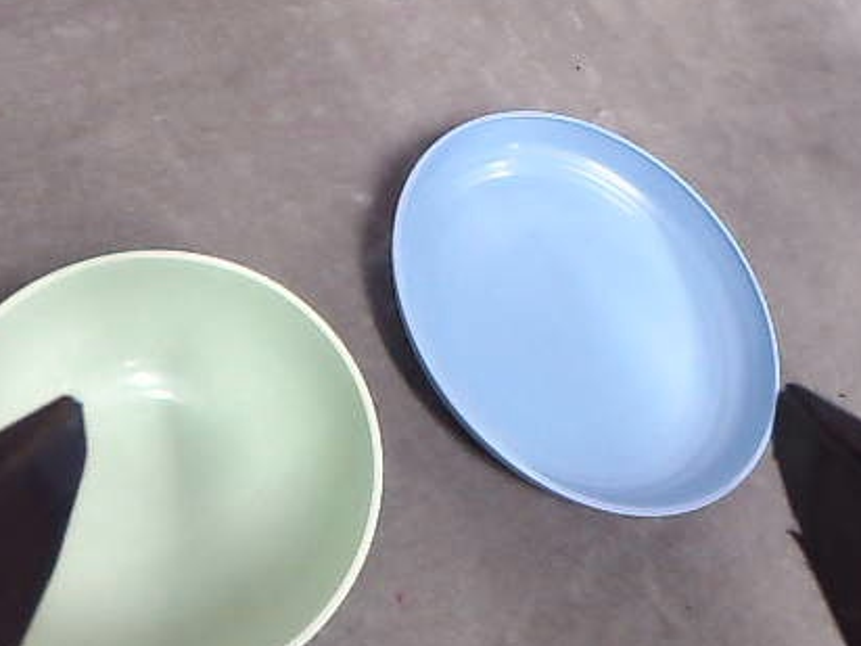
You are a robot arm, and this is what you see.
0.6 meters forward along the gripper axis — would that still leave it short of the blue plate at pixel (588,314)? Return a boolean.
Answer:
False
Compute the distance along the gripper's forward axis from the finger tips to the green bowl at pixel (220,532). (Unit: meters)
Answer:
~0.164 meters.
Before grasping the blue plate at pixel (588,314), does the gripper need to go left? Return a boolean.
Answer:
False
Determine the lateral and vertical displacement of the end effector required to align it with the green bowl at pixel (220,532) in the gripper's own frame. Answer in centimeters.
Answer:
Left by 7.5 centimeters, then down by 15.7 centimeters.
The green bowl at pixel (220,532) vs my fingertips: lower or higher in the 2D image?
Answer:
Lower.
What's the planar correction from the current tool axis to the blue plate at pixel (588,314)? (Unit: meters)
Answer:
Right by 0.071 meters, then down by 0.139 meters.
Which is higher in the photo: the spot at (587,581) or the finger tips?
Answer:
The finger tips.
